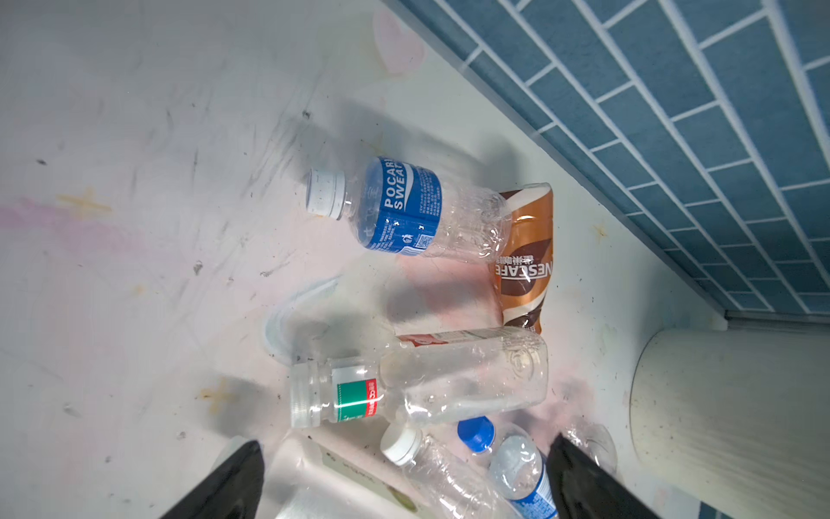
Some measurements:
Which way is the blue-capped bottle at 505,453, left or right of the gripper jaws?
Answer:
Looks like right.
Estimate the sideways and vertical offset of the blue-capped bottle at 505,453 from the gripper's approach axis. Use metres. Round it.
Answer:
It's 0.10 metres right and 0.17 metres down in the gripper's frame.
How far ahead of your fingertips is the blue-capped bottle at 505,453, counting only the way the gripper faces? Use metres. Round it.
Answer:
Roughly 0.12 metres.
